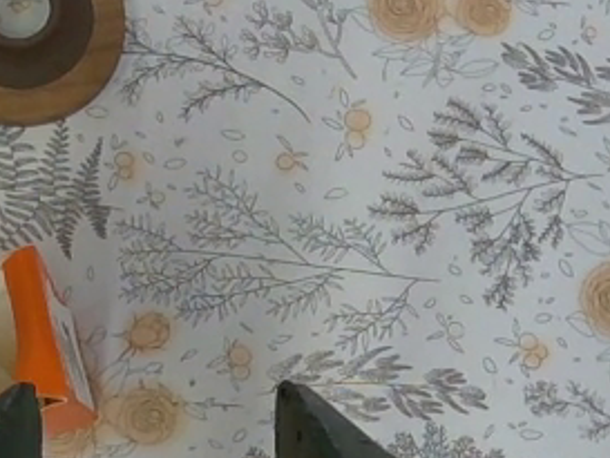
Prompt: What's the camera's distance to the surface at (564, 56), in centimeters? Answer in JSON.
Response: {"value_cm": 47.7}

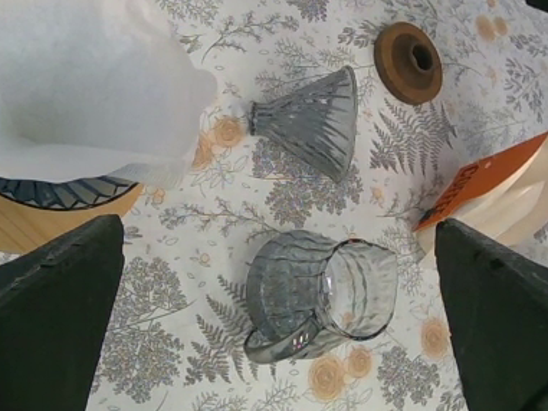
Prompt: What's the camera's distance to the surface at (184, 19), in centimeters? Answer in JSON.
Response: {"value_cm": 50.0}

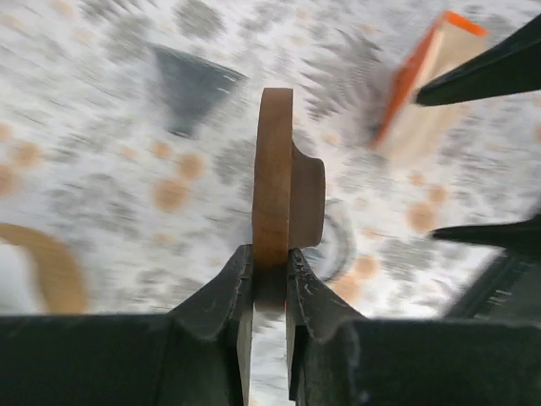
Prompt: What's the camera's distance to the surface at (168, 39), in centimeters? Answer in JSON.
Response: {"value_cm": 46.2}

